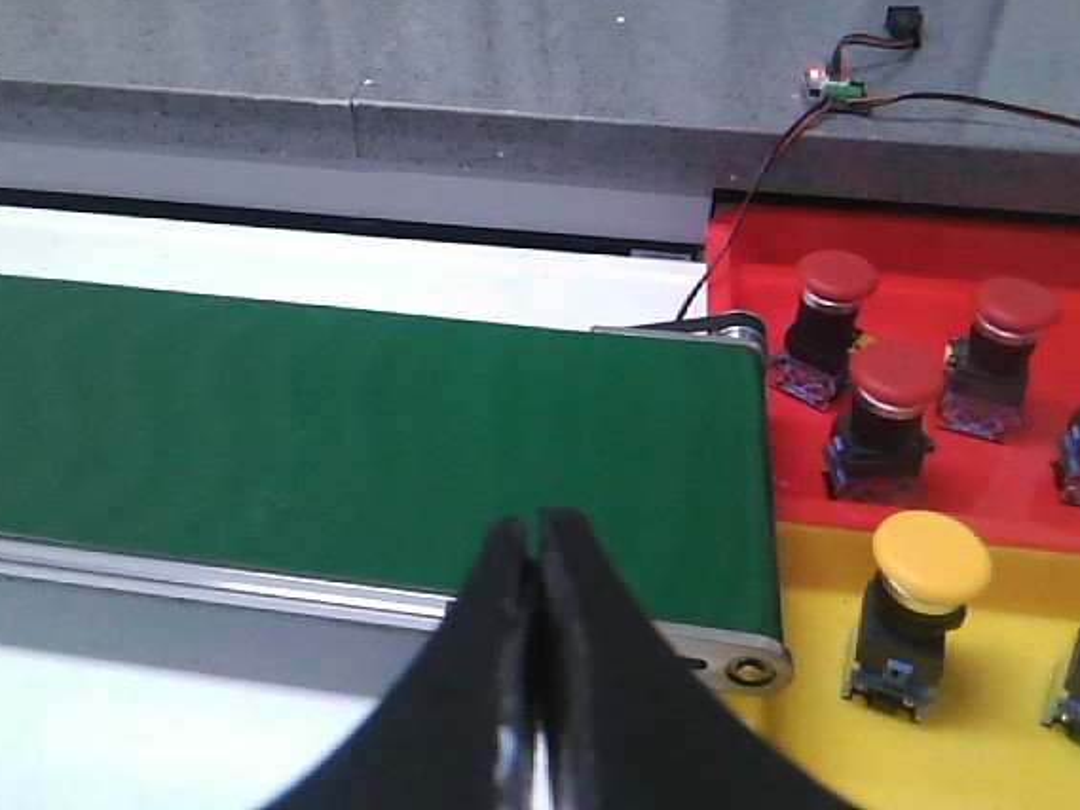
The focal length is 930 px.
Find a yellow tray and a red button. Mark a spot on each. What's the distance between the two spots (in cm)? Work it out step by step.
Yellow tray: at (982, 752), depth ≈ 34.1 cm
Red button: at (839, 277), depth ≈ 44.3 cm
Gap in the image plane ≈ 17.8 cm
Depth gap = 44.3 - 34.1 = 10.2 cm
Total distance = sqrt(gap in the image plane^2 + depth gap^2) = sqrt(17.8^2 + 10.2^2) = 20.5 cm
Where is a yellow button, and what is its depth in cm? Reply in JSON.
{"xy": [927, 552], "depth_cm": 31.6}
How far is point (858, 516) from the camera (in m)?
0.387
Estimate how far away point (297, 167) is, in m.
0.598
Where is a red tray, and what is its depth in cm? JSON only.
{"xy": [932, 258], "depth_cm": 56.8}
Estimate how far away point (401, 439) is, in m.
0.369
